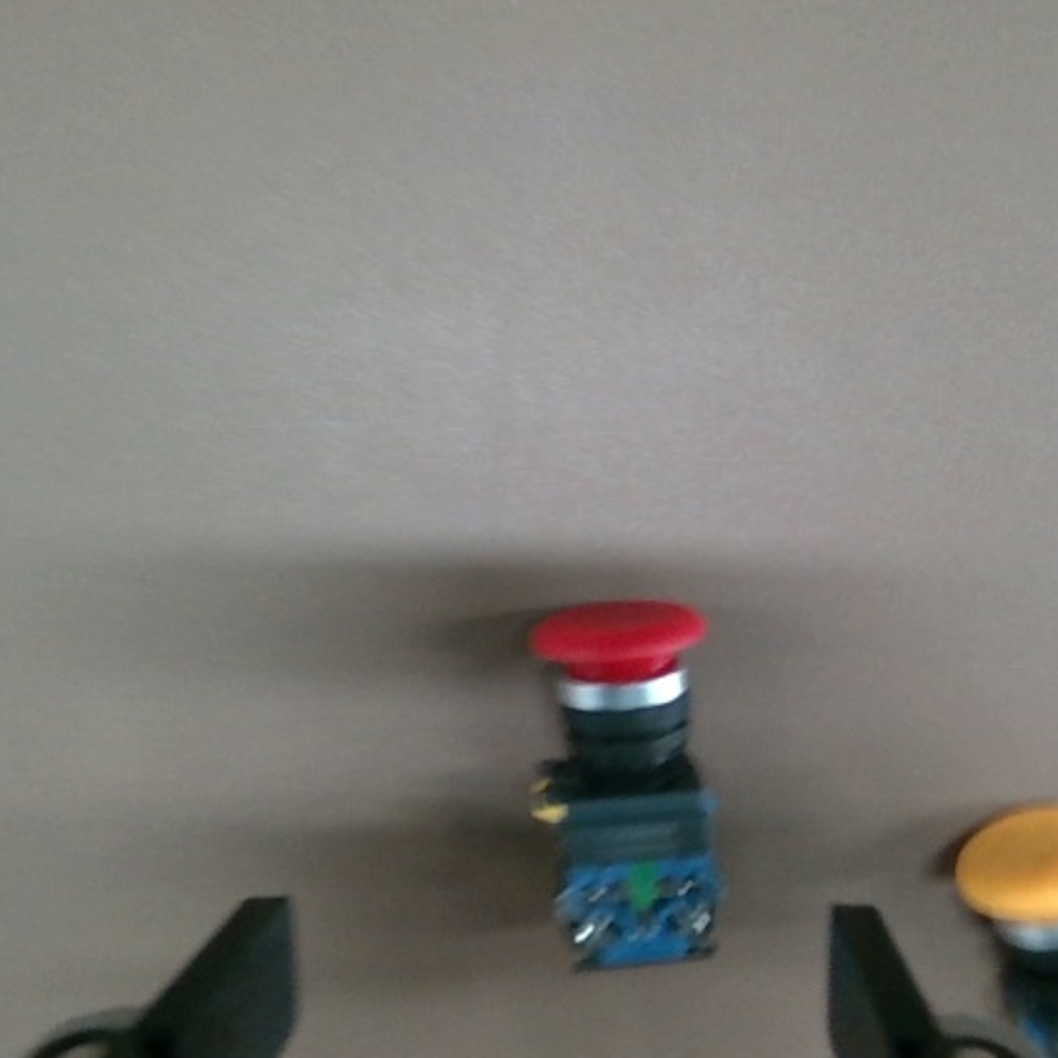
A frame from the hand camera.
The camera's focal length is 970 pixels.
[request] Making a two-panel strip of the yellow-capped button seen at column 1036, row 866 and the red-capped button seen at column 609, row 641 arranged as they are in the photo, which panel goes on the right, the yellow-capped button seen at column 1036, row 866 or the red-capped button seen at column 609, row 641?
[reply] the yellow-capped button
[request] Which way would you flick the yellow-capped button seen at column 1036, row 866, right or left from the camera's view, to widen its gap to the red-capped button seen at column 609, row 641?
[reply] right
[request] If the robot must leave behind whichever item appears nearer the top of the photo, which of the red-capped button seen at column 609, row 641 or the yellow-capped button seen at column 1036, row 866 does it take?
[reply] the yellow-capped button
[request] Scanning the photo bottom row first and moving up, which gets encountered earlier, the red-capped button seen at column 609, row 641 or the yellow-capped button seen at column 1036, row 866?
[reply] the yellow-capped button
